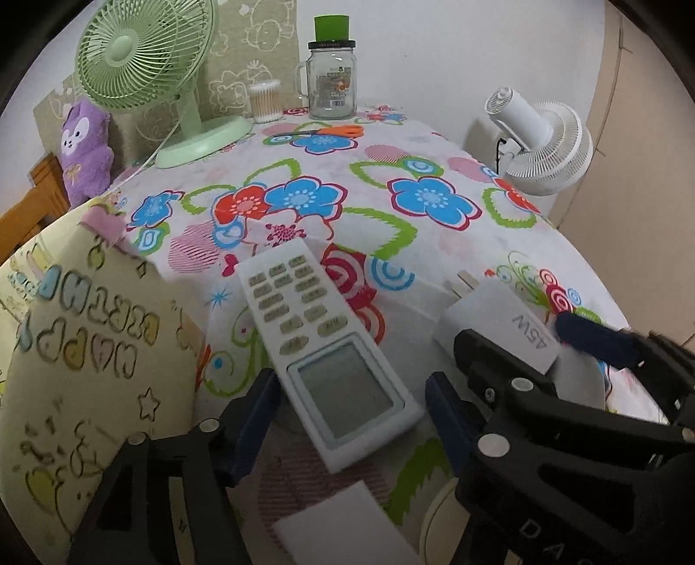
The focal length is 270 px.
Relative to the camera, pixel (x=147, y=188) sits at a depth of 25.7cm.
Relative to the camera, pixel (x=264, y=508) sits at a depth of 8.7cm.
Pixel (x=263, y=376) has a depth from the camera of 10.2cm.
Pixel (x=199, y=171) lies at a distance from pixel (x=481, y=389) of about 35.4cm.
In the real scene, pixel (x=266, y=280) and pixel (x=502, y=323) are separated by 11.9cm, point to point.
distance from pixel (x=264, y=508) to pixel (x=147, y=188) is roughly 38.1cm
